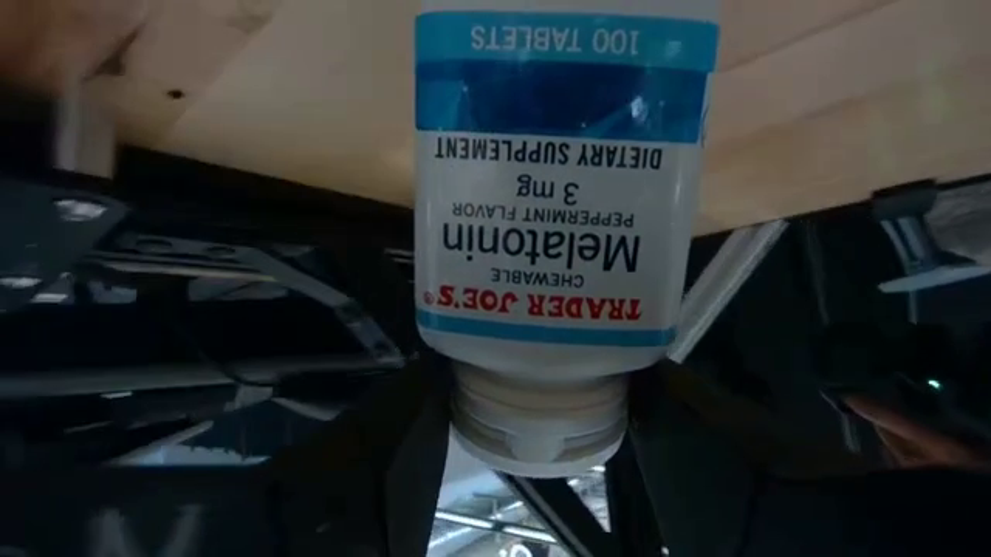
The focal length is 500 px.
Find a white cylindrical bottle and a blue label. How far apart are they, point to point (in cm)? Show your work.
White cylindrical bottle: at (562, 82), depth ≈ 7.5 cm
Blue label: at (459, 36), depth ≈ 7.5 cm
Offset in the image plane ≈ 1.7 cm
Depth offset = 7.5 - 7.5 = 0.0 cm
Distance = √(offset in the image plane² + depth offset²) = √(1.7² + 0.0²) = 1.7 cm
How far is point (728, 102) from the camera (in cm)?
14.9
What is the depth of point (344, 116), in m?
0.139
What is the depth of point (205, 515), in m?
0.034
